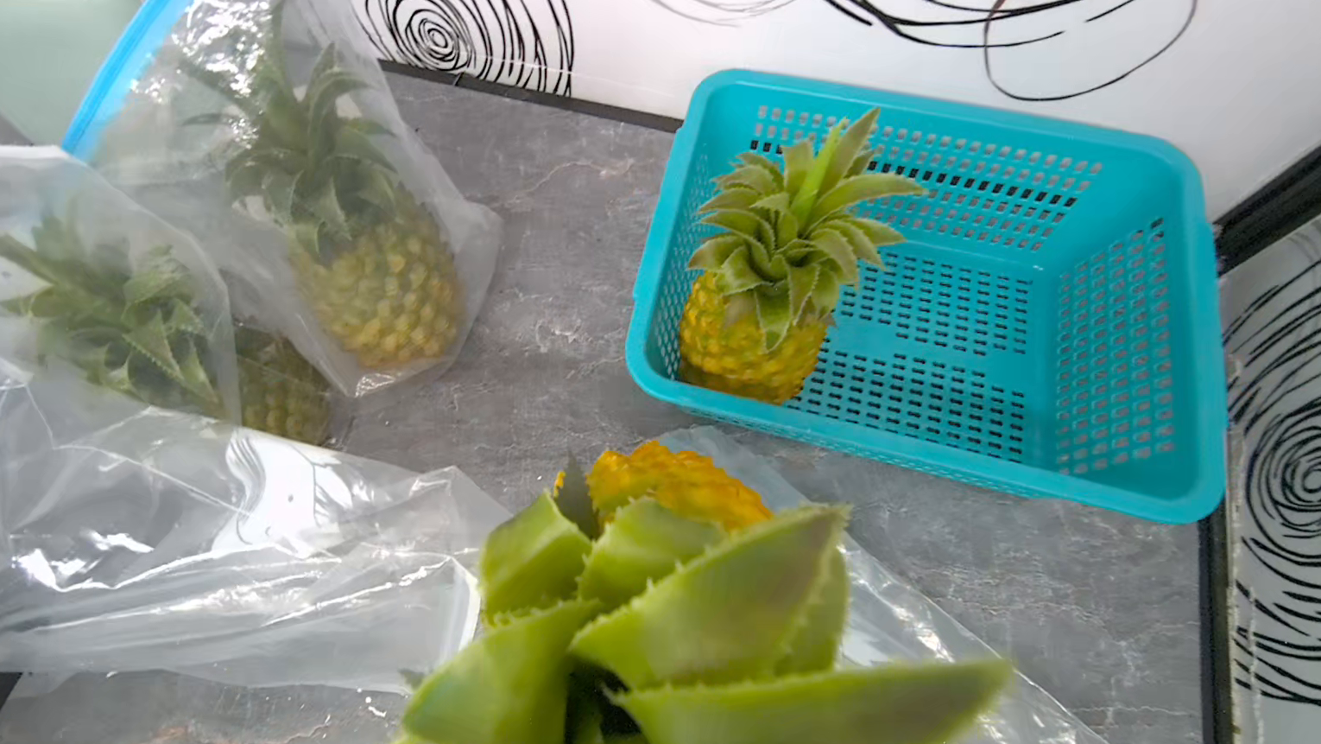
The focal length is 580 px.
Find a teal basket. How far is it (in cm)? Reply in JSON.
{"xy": [1024, 352], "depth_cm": 46.9}
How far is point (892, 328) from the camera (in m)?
0.482
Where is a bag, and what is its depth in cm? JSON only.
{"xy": [241, 122], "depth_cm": 27.5}
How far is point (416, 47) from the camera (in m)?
0.624
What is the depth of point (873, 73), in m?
0.498
